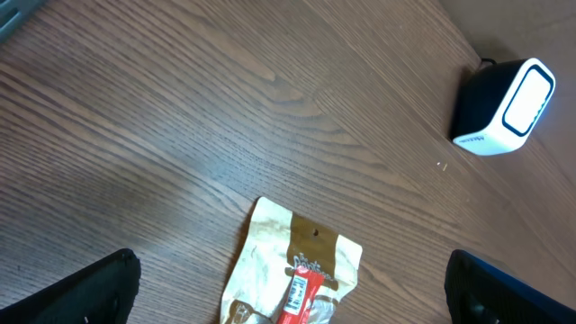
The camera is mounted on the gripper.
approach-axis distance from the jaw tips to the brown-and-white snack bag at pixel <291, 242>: 6.1 in.
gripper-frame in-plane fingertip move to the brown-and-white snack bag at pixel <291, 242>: Right by 0.1 in, then down by 5.0 in.
